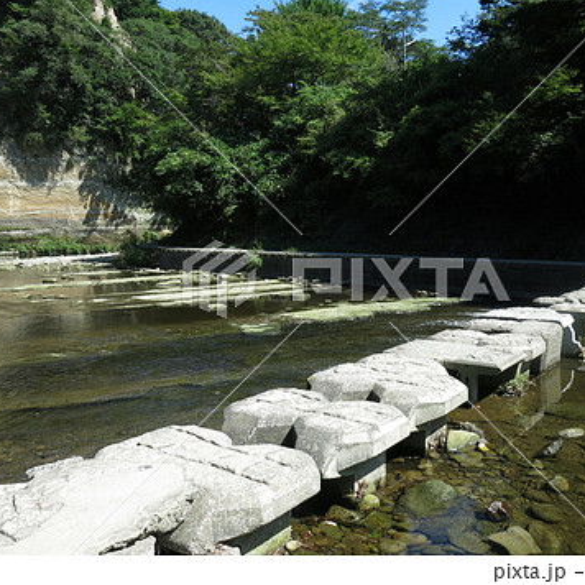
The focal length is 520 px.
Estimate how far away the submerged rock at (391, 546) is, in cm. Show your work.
Edge pixels: (379, 547), (407, 547)
Physical size ≈ 10.9 cm
Size in the image = 407 - 379 = 28 px
Depth = focal length · physical size / size in the image = 520 · 10.9 / 28 = 202.4 cm
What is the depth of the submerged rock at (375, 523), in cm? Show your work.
Edge pixels: (362, 522), (391, 522)
Physical size ≈ 12.1 cm
Size in the image = 391 - 362 = 29 px
Depth = focal length · physical size / size in the image = 520 · 12.1 / 29 = 217.0 cm
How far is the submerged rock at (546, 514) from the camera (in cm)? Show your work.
Edge pixels: (528, 508), (563, 515)
Physical size ≈ 15.3 cm
Size in the image = √((563 - 528)² + (515 - 508)²) = 36 px
Depth = focal length · physical size / size in the image = 520 · 15.3 / 36 = 221.0 cm
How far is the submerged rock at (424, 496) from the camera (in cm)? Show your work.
Edge pixels: (399, 505), (456, 491)
Physical size ≈ 27.0 cm
Size in the image = √((456 - 399)² + (505 - 491)²) = 59 px
Depth = focal length · physical size / size in the image = 520 · 27.0 / 59 = 238.0 cm
